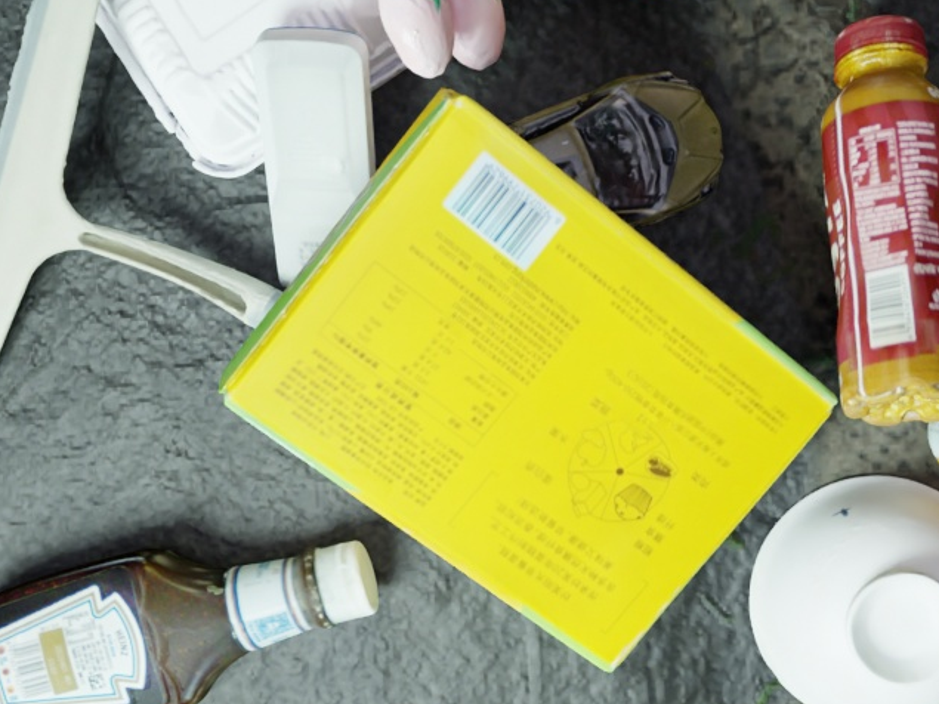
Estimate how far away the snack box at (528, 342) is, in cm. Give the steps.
Edges: (329, 236), (723, 541)
True span ≈ 21.3 cm
Span in pixels = √((723 - 329)² + (541 - 236)²) = 498 px
Focal length ≈ 1360 px
Distance = focal length · true span / span in pixels = 1360 · 21.3 / 498 = 58.2 cm
